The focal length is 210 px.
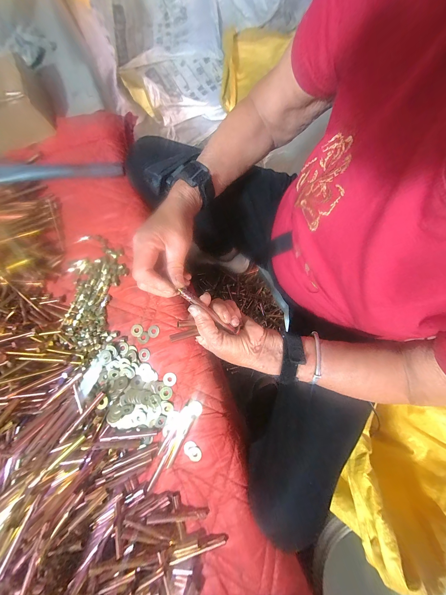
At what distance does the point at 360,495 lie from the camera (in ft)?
1.15

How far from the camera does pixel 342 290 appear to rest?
270mm

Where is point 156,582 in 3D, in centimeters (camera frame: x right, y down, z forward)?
(-9.4, 40.4, 30.2)

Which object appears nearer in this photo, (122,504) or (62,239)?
(122,504)

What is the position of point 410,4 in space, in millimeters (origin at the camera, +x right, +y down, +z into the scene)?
(121, -189, 137)

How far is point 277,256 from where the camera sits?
0.37 meters

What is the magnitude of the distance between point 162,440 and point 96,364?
0.575ft

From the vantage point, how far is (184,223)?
262 millimetres

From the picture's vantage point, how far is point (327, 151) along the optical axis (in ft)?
0.80

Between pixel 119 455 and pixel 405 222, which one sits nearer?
pixel 405 222

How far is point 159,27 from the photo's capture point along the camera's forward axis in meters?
0.97

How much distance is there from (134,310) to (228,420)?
0.26 meters

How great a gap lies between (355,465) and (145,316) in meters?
0.45

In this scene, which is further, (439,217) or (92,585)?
(92,585)

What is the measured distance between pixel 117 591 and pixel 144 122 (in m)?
1.34

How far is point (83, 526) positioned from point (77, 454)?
94mm

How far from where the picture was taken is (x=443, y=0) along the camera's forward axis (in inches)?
4.92

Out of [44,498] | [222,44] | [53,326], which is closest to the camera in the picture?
[44,498]

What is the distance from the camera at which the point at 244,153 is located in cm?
30.5

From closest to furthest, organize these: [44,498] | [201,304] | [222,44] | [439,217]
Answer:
[439,217]
[201,304]
[44,498]
[222,44]

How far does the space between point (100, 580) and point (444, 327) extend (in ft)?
1.73

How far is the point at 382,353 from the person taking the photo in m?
0.27

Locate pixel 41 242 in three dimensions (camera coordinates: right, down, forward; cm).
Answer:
(-36.3, -11.1, 42.5)
